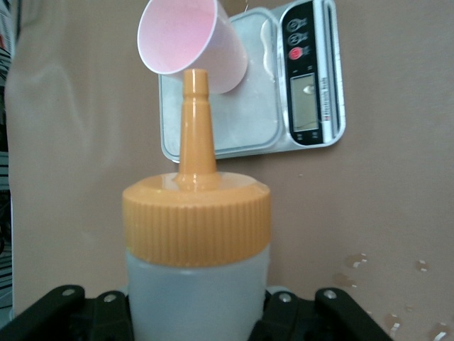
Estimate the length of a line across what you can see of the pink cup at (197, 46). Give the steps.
True size: about 9.2 cm
Edges: (138, 46), (242, 46)
Apparent size = 242 - 138 = 104 px
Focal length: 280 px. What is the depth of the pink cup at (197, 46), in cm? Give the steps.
Distance = focal length * true size / apparent size = 280 * 9.2 / 104 = 24.8 cm
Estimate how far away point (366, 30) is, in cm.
26.1
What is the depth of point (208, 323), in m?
0.089
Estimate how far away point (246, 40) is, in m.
0.277
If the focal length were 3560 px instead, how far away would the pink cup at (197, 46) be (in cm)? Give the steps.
Distance = focal length * true size / apparent size = 3560 * 9.2 / 104 = 314.9 cm
